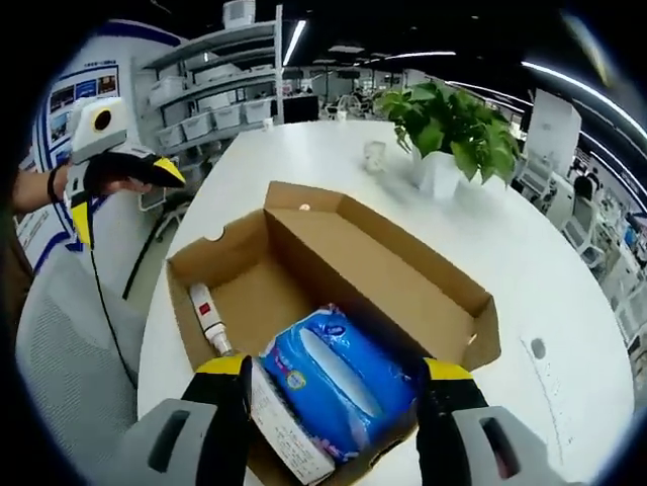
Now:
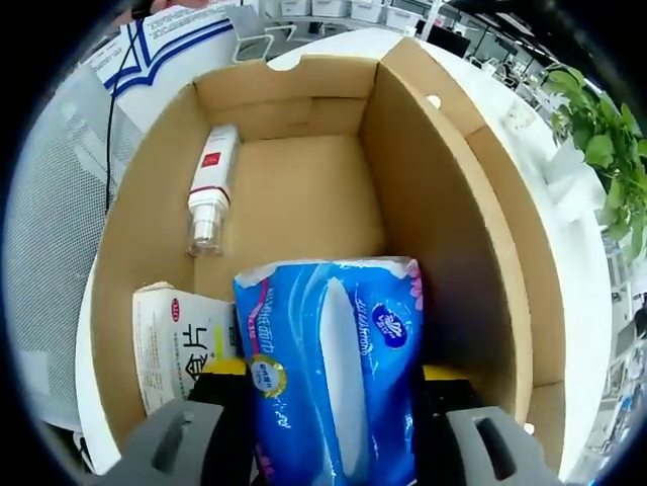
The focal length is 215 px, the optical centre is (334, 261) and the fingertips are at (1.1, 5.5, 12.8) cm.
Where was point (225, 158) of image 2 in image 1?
[212, 304]
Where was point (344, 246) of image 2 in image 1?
[295, 315]
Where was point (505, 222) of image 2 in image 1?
[383, 246]
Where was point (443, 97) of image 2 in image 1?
[309, 202]
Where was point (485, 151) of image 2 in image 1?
[351, 211]
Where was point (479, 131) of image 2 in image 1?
[342, 202]
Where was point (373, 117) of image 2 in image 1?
[275, 240]
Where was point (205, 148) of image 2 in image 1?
[194, 303]
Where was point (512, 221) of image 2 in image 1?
[387, 243]
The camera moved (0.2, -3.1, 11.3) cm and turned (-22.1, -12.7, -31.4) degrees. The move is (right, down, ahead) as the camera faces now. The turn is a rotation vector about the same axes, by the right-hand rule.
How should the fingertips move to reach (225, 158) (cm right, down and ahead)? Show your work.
In image 1: (212, 304)
Lens distortion: too large to triangulate
Estimated depth ≈ 13.5 cm
Right of the camera ≈ -8.3 cm
Down from the camera ≈ -7.9 cm
Offset = (right, down, depth) - fingertips = (-8.3, -7.9, 13.5) - (1.1, 5.5, 12.8) = (-9.4, -13.4, 0.7) cm
If I closed now, would that point be between the fingertips? no
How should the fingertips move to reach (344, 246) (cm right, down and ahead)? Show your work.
In image 1: (295, 315)
Lens distortion: too large to triangulate
Estimated depth ≈ 14.9 cm
Right of the camera = (x - centre x) * depth / focal length = (344 - 334) * 14.9 / 215 = 0.7 cm
Down from the camera = (y - centre y) * depth / focal length = (246 - 261) * 14.9 / 215 = -1.0 cm
Offset = (right, down, depth) - fingertips = (0.7, -1.0, 14.9) - (1.1, 5.5, 12.8) = (-0.4, -6.5, 2.1) cm
If I closed now, would that point be between the fingertips? no
